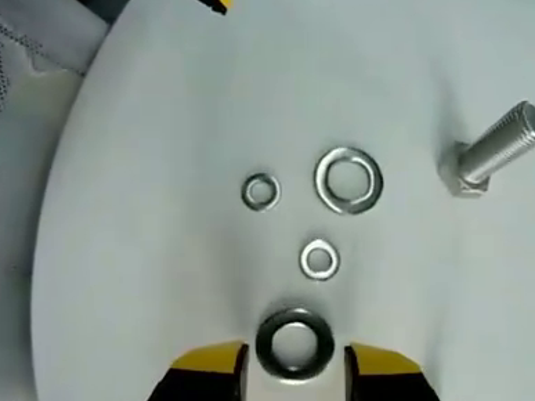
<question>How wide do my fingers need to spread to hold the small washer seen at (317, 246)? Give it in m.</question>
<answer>0.018 meters</answer>
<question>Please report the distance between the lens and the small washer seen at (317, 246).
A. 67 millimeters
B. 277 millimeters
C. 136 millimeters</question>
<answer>C. 136 millimeters</answer>
